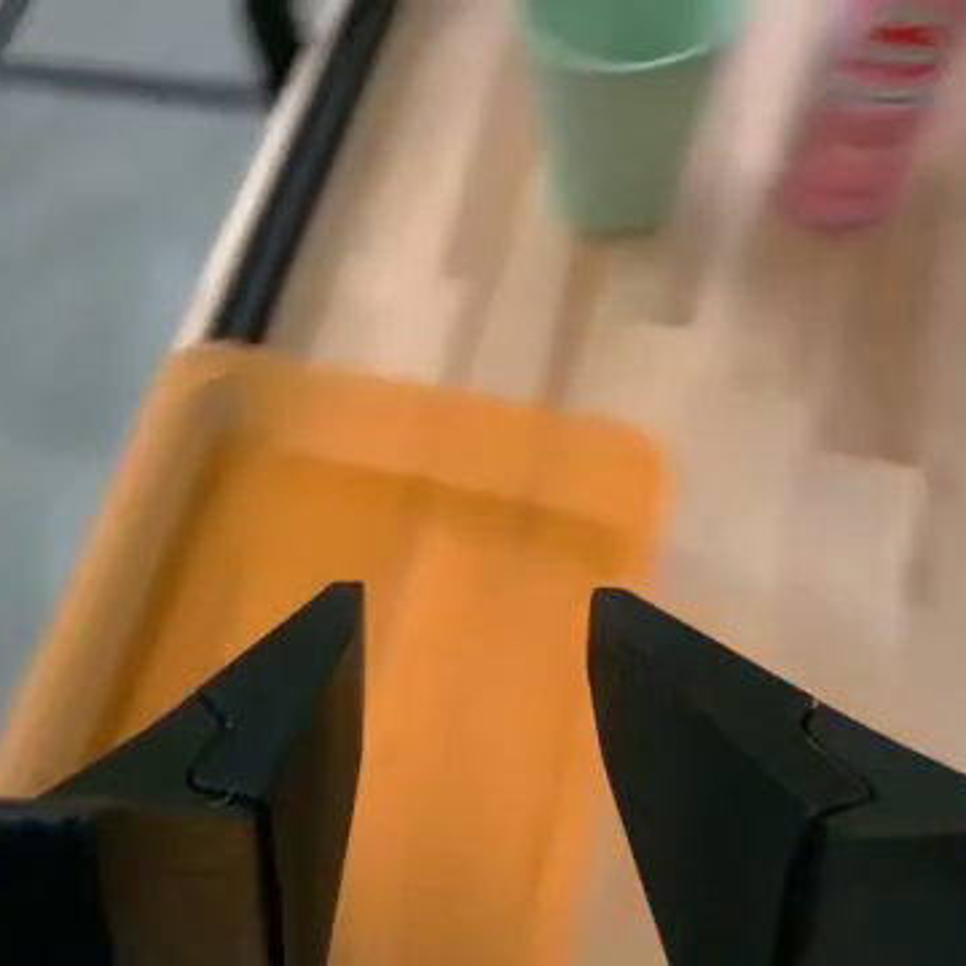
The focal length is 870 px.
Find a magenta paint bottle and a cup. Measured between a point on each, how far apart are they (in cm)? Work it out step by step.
Magenta paint bottle: pixel (841, 162), depth ≈ 34.5 cm
Cup: pixel (639, 105), depth ≈ 31.4 cm
Gap in the image plane ≈ 8.9 cm
Depth gap = 34.5 - 31.4 = 3.1 cm
Total distance = √(gap in the image plane² + depth gap²) = √(8.9² + 3.1²) = 9.4 cm
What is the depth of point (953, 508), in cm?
31.9
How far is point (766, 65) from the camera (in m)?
0.41
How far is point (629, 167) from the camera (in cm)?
34.9
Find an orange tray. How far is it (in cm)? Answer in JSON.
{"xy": [309, 478], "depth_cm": 36.6}
